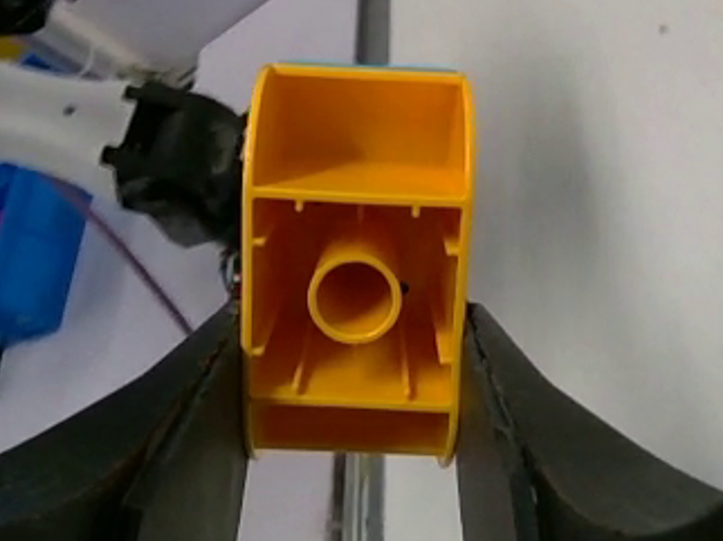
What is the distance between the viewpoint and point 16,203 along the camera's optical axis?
849mm

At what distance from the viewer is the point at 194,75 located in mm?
900

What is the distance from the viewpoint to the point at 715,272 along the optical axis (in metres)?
0.406

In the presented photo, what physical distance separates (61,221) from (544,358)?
0.590 m

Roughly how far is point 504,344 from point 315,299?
2.9cm

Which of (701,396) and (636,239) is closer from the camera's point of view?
(701,396)

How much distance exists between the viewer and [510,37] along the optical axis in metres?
0.580

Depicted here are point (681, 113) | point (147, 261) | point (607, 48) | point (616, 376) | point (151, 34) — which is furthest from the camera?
point (151, 34)

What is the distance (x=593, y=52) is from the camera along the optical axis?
1.703 feet

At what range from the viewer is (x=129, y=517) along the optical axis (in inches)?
2.91

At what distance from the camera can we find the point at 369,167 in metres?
0.135

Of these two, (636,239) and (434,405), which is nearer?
(434,405)

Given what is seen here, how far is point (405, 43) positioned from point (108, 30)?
380 mm

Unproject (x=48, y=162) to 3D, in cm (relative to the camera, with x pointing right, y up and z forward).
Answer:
(-19.5, 6.8, 55.3)

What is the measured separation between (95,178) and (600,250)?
1.017 feet

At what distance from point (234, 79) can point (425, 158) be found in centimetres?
72.7

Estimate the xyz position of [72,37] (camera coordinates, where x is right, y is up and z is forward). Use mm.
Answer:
(-289, 235, 880)

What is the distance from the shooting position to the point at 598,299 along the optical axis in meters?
0.447

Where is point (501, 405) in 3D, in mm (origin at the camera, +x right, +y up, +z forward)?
(16, -15, 98)

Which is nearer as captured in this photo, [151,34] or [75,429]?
[75,429]

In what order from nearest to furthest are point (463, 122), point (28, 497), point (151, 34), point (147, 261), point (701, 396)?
point (28, 497)
point (463, 122)
point (701, 396)
point (147, 261)
point (151, 34)

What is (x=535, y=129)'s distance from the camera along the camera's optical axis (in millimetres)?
528

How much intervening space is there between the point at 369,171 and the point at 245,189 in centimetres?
1.9
